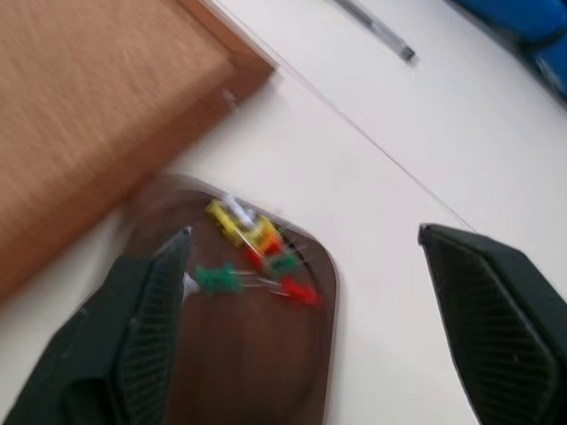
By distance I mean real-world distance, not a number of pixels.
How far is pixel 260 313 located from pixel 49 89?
120mm

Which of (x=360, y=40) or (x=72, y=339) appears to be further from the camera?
(x=360, y=40)

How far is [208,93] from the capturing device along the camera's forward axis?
0.199 meters

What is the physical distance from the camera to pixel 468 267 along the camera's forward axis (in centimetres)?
8.3

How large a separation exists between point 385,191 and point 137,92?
0.488 feet

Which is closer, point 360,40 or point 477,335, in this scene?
point 477,335

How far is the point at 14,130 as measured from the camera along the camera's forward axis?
0.146m

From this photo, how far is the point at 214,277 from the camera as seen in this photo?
0.174m

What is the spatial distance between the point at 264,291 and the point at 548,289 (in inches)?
4.88

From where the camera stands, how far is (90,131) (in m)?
0.161

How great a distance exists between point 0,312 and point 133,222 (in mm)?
53

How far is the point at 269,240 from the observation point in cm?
18.8

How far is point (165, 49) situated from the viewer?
0.652ft

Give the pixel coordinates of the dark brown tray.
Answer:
(245, 380)

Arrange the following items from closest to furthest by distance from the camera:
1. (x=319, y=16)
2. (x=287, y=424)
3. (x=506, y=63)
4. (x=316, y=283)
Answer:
1. (x=287, y=424)
2. (x=316, y=283)
3. (x=319, y=16)
4. (x=506, y=63)

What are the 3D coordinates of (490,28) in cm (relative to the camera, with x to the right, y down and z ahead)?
(22.1, -19.7, 46.6)

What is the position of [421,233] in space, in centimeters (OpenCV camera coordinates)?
(3.2, 0.5, 10.4)

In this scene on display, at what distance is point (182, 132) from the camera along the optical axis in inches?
7.19
